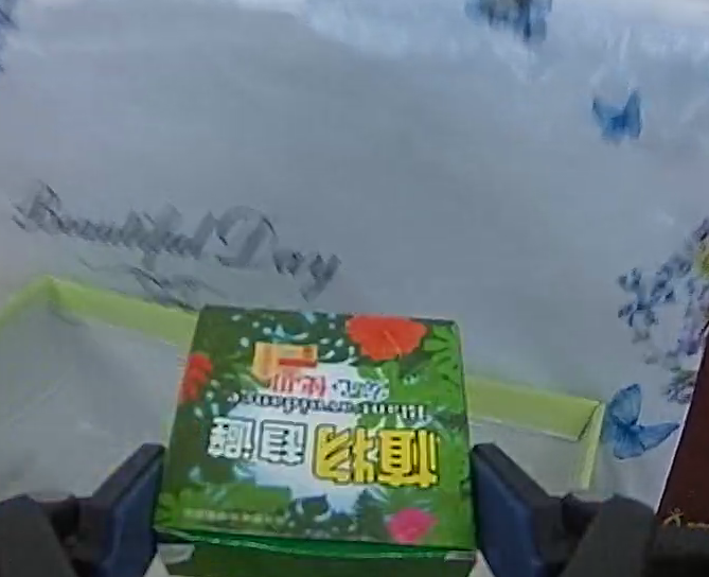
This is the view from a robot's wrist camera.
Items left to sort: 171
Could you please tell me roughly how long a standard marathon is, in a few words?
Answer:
About 42.2 kilometres
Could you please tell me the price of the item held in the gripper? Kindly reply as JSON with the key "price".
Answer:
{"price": "cannot tell from the photo"}
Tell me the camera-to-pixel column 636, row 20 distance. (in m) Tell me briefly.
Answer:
I'd say 0.254 m.
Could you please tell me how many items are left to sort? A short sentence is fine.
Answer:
There are 171 items left to sort.
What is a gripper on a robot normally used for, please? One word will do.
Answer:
Grasping
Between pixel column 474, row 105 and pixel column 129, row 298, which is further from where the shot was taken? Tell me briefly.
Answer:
Pixel column 129, row 298 is deeper.
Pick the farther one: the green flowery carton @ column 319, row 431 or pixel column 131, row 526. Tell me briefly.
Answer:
the green flowery carton @ column 319, row 431
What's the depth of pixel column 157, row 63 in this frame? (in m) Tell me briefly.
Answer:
Approximately 0.315 m.
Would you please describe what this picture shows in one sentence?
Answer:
A gripper holds a green box with red flowers and Chinese characters above a pale surface decorated with blue butterflies and cursive lettering.
